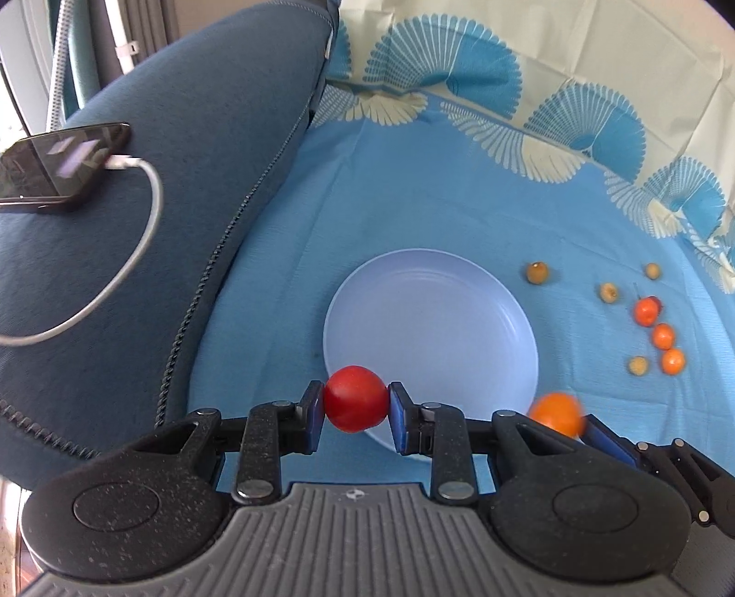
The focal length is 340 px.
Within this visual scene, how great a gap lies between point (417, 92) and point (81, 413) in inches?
22.74

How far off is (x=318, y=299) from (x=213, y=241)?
106 millimetres

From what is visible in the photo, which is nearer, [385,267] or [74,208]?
[74,208]

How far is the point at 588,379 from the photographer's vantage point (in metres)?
0.300

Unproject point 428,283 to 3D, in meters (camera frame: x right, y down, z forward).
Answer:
(0.067, -0.022, 0.318)

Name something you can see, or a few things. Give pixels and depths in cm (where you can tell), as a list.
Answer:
- pale blue plate (432, 312): 30.7 cm
- white cable (143, 243)
- red fruit (355, 397): 13.5 cm
- phone (60, 172)
- blue cushion (184, 184): 21.4 cm

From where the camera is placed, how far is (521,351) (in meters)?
0.290

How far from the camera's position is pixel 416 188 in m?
0.392

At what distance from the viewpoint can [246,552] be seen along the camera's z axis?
0.140 ft

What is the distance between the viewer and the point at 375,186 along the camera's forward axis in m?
0.381

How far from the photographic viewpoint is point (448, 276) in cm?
32.2

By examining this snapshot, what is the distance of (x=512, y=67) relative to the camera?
15.55 inches

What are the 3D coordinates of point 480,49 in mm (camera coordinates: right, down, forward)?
(187, -394, 388)

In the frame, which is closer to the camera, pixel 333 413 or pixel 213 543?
pixel 213 543

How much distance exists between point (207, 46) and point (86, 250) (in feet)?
0.894

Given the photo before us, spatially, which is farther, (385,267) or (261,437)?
(385,267)

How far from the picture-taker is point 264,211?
336mm

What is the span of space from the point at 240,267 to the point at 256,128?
5.53 inches
